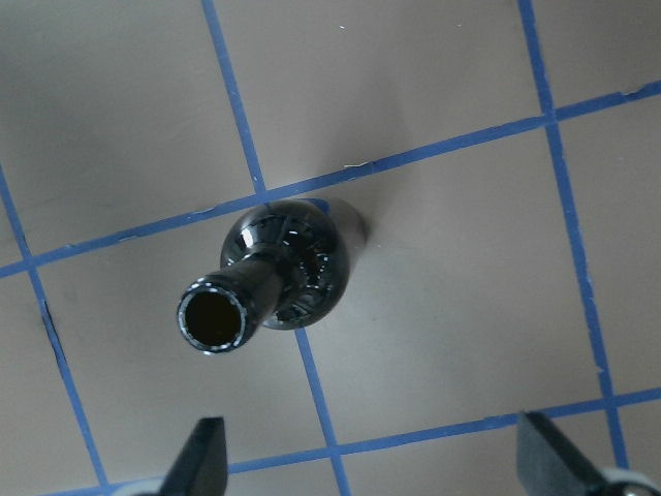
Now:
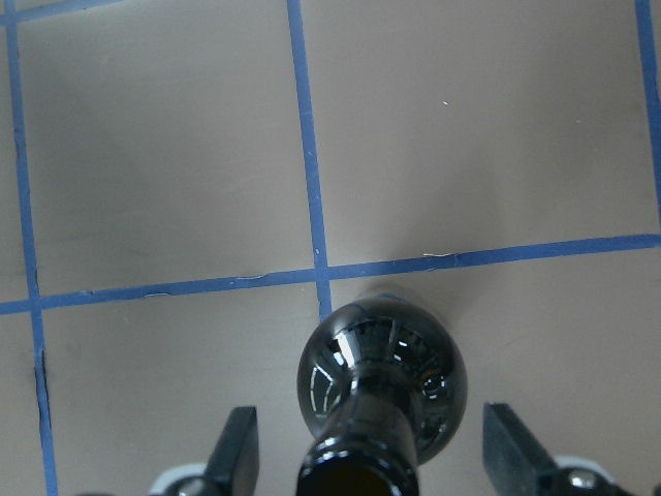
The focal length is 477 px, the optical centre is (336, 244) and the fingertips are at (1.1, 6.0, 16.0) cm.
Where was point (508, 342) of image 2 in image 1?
[426, 230]
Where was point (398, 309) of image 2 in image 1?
[295, 207]
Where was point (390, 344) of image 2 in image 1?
[282, 232]
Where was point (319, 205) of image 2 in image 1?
[249, 137]
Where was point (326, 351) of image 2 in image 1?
[235, 246]
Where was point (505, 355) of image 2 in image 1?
[425, 241]
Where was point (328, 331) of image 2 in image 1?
[238, 229]
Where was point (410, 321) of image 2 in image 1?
[304, 216]
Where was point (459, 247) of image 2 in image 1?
[373, 155]
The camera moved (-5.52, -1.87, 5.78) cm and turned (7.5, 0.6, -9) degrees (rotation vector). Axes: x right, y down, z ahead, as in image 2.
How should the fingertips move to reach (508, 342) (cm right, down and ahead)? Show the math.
Match in image 1: (426, 230)
Lens distortion: small
Corrected for the turn = (426, 230) rotated by (-7.5, -0.6, 9) degrees = (418, 306)
Disparity in x = 418 − 508 = -90 px
Pixels from centre = 418 − 336 = 82 px
Depth = (focal length × move right − pixels from centre × move ahead) ÷ disparity = (477 × (-5.52) − 82 × 5.78) ÷ (-90) = (-2633.04 − 473.96) ÷ (-90) = -3107 ÷ (-90) = 34.5 cm
Right of the camera = (x − centre x) × depth ÷ focal length = (508 − 336) × 34.5 ÷ 477 = 12.4 cm
Down from the camera = (y − centre y) × depth ÷ focal length = (342 − 244) × 34.5 ÷ 477 = 7.1 cm
Offset = (right, down, depth) − fingertips = (12.4, 7.1, 34.5) − (1.1, 6.0, 16.0) = (11.3, 1.1, 18.5) cm
Would closing now pinch that exact spot? no
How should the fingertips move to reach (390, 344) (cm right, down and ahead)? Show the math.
Match in image 1: (282, 232)
Lens distortion: small
Corrected for the turn = (282, 232) rotated by (-7.5, -0.6, 9) degrees = (274, 286)
Disparity in x = 274 − 390 = -116 px
Pixels from centre = 274 − 336 = -62 px
Depth = (focal length × move right − pixels from centre × move ahead) ÷ disparity = (477 × (-5.52) − (-62) × 5.78) ÷ (-116) = (-2633.04 − (-358.36)) ÷ (-116) = -2274.68 ÷ (-116) = 19.6 cm
Right of the camera = (x − centre x) × depth ÷ focal length = (390 − 336) × 19.6 ÷ 477 = 2.2 cm
Down from the camera = (y − centre y) × depth ÷ focal length = (344 − 244) × 19.6 ÷ 477 = 4.1 cm
Offset = (right, down, depth) − fingertips = (2.2, 4.1, 19.6) − (1.1, 6.0, 16.0) = (1.1, -1.9, 3.6) cm
Would closing now pinch that exact spot? no
